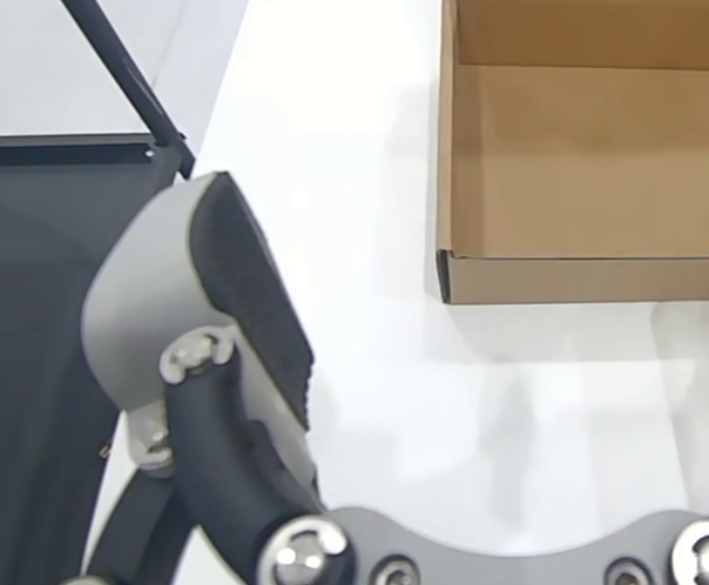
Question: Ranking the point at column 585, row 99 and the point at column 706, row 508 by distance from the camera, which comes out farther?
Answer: the point at column 585, row 99

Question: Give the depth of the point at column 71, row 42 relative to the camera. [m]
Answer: 1.461m

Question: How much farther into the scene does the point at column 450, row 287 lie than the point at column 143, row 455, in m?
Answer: 0.222m

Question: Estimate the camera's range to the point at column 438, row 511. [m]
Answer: 0.300m

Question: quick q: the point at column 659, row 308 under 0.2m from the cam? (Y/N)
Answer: N

